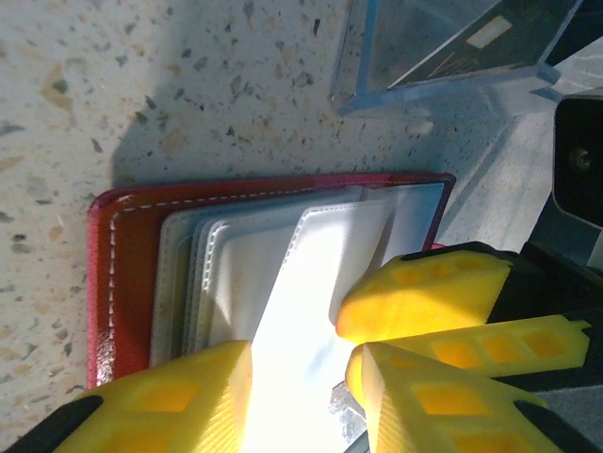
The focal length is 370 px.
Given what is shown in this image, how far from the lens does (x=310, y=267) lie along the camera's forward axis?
10.9cm

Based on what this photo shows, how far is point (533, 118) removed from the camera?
0.27m

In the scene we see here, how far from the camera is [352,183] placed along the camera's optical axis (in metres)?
0.12

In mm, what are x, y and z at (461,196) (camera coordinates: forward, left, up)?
(219, -96, 18)

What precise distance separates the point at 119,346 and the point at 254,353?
41 mm

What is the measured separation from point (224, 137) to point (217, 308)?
3.9 centimetres

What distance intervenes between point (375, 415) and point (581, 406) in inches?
1.99

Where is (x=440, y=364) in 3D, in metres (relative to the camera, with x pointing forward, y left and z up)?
(0.075, -0.029, -0.028)

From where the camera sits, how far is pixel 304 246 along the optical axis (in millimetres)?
102

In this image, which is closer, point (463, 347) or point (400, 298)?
point (463, 347)

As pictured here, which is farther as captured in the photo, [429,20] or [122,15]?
[429,20]

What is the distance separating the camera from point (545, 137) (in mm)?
334

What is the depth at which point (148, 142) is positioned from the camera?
67 millimetres

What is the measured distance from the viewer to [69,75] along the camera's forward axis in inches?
2.14

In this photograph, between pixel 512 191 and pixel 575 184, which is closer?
pixel 575 184

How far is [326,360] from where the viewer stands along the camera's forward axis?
5.79 inches

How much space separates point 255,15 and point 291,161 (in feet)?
0.12
